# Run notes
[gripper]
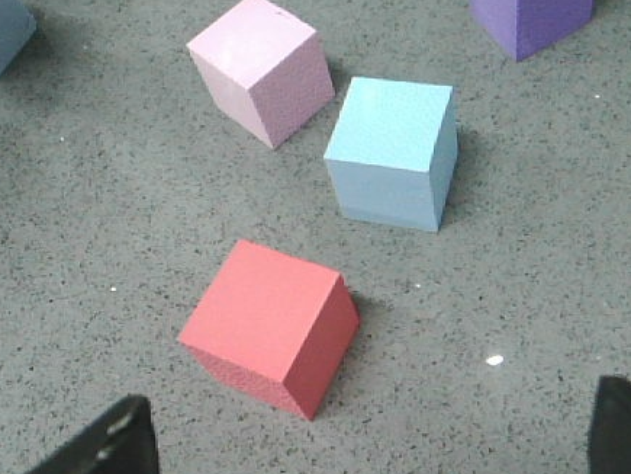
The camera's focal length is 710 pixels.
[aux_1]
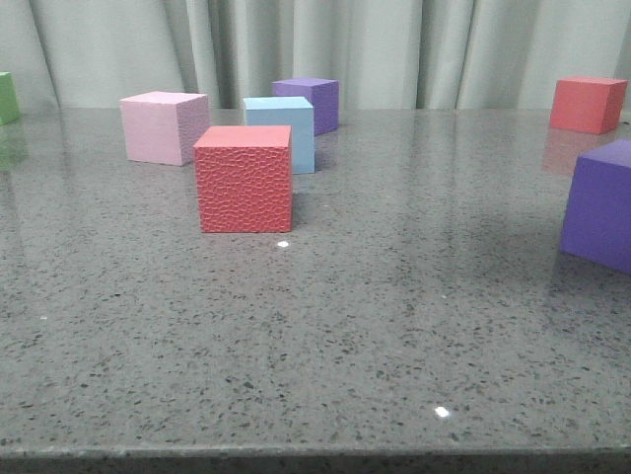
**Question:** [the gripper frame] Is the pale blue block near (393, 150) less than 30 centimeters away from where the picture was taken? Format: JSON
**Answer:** {"result": false}

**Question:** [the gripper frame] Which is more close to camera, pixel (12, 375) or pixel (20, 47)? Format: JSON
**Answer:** {"result": "pixel (12, 375)"}

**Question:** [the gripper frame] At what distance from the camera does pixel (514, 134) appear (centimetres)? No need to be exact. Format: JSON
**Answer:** {"result_cm": 45}

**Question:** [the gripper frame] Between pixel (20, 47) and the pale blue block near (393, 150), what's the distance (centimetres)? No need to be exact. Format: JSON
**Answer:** {"result_cm": 36}

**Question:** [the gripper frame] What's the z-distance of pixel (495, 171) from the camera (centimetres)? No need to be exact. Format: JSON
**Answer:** {"result_cm": 44}

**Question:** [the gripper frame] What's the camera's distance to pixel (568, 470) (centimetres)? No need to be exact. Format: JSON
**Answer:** {"result_cm": 34}

